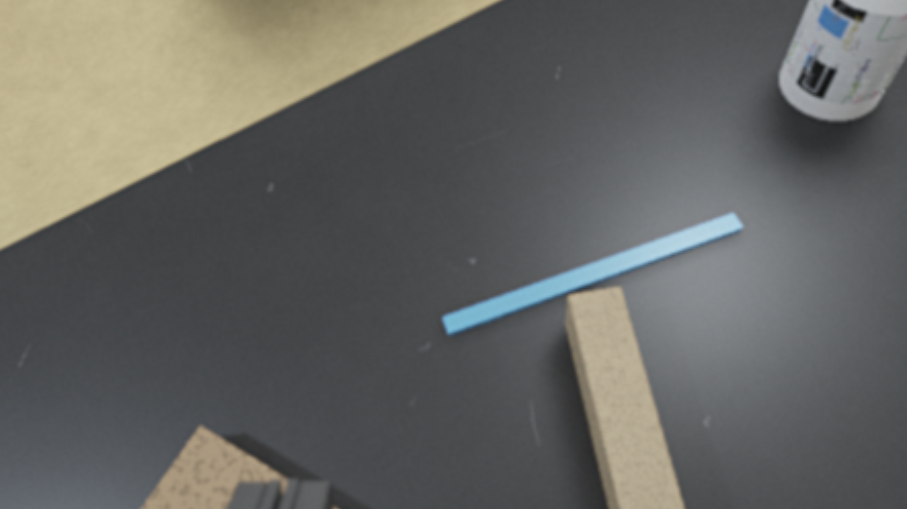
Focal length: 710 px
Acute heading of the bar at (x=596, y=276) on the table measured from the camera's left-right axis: 19 deg
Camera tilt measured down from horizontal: 60 deg
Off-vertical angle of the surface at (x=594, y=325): 90 deg
